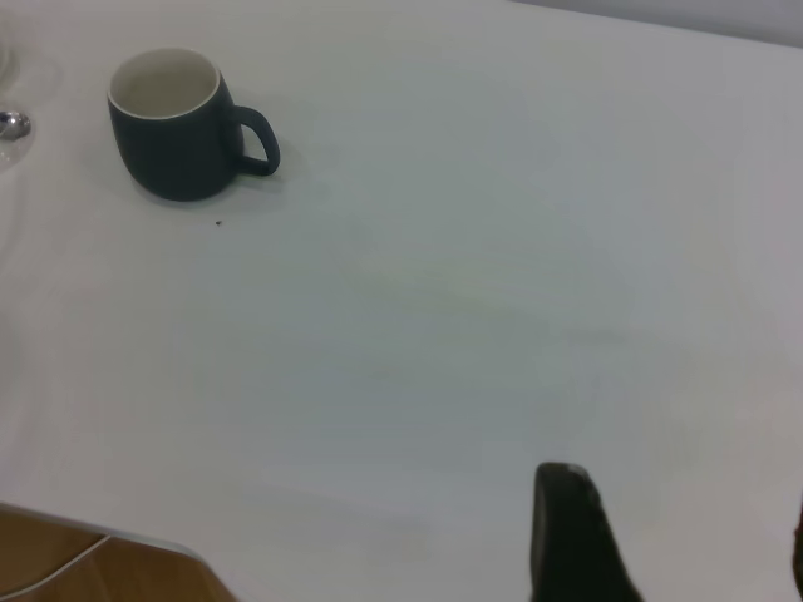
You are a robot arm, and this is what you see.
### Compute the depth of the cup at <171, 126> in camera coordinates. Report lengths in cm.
52.8 cm.

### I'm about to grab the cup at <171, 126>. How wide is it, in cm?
9.1 cm.

